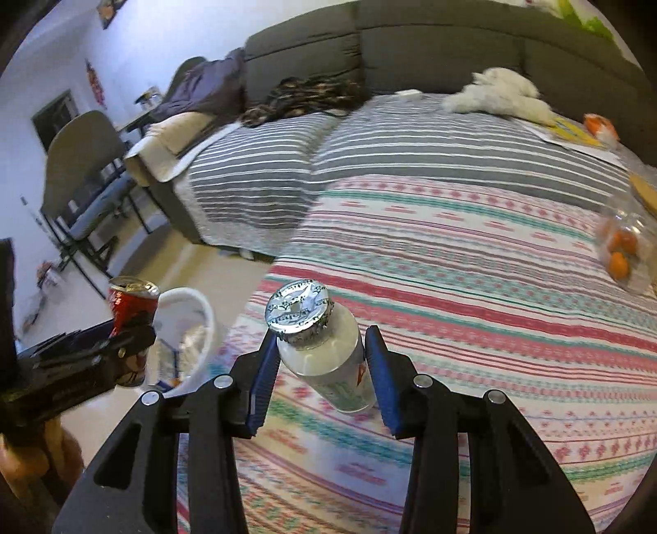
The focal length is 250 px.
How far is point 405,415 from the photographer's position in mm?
64

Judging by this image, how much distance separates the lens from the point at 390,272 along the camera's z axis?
0.276 meters

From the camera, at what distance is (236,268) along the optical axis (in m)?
0.858

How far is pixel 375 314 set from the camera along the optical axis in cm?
24.8

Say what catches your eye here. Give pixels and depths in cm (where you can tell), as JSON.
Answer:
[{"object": "small white bottle", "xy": [324, 362], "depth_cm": 9.8}, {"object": "white plush toy", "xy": [500, 95], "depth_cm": 34.8}, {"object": "can", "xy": [129, 304], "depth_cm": 14.5}, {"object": "chair", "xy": [86, 185]}, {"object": "grey sofa", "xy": [410, 49]}, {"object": "patterned tablecloth", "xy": [472, 328], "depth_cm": 20.8}]

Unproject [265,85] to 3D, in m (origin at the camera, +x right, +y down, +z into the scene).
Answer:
(-0.237, -0.751, 0.800)

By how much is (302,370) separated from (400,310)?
16.8 cm

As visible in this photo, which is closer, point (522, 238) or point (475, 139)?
point (522, 238)

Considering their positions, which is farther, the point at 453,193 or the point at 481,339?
the point at 453,193

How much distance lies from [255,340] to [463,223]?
29.6cm

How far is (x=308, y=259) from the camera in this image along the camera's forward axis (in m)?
0.322

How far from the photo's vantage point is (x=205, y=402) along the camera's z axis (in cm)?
6.4

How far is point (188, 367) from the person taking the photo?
35.4 centimetres

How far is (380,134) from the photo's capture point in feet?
1.377

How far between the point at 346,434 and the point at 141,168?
1.058m

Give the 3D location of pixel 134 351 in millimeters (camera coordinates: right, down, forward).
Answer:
(-133, 56, 135)

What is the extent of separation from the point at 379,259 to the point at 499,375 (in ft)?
0.609

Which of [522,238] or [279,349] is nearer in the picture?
[279,349]
